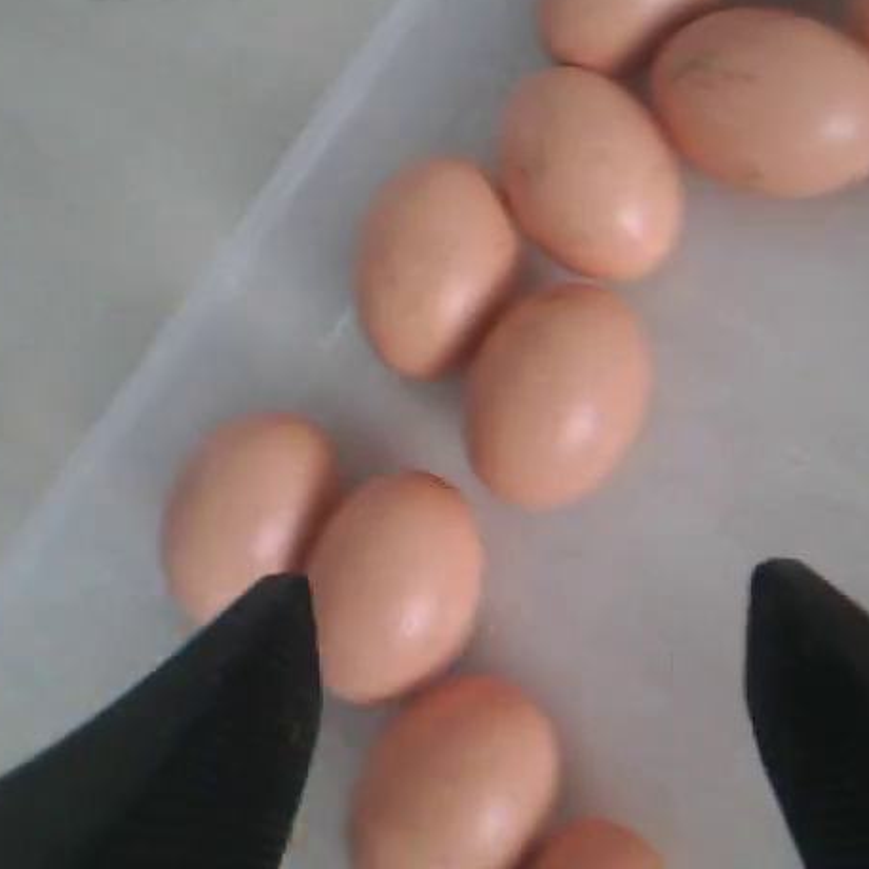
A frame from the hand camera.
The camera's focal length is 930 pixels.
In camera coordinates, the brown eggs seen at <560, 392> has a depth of 0.216 meters.
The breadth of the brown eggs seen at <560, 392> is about 0.045 meters.
